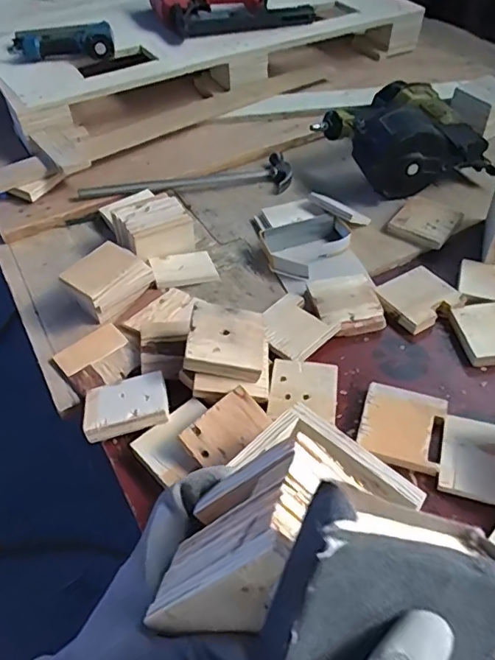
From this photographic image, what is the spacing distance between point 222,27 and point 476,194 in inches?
23.60

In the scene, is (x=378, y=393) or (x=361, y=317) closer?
(x=378, y=393)

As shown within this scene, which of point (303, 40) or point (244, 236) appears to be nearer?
point (244, 236)

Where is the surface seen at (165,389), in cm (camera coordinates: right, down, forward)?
(-9.3, 6.7, 59.7)

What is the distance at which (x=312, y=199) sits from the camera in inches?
32.95

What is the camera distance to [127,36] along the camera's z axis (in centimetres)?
112.8

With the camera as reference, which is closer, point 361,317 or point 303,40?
point 361,317

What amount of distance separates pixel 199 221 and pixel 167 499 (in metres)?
0.602

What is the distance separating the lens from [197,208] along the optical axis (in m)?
0.881

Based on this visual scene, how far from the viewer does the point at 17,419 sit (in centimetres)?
129.9

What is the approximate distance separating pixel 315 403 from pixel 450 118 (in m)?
0.596

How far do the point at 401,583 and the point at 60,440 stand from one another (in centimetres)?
122.7

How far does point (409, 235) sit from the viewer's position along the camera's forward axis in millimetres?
806

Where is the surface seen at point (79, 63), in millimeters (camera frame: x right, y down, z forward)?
(-317, -501, 996)

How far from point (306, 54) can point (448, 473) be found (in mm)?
957

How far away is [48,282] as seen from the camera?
2.537ft

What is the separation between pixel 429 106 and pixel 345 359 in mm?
523

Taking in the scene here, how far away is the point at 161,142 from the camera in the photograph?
0.934 meters

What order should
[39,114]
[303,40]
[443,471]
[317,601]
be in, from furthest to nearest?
[303,40], [39,114], [443,471], [317,601]

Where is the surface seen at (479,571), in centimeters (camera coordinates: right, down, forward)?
(7.8, 8.2, 17.9)

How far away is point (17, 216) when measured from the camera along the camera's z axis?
0.823 m

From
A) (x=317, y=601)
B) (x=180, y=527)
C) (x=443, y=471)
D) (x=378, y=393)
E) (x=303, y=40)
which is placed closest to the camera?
(x=317, y=601)

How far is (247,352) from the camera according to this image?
60.2 centimetres
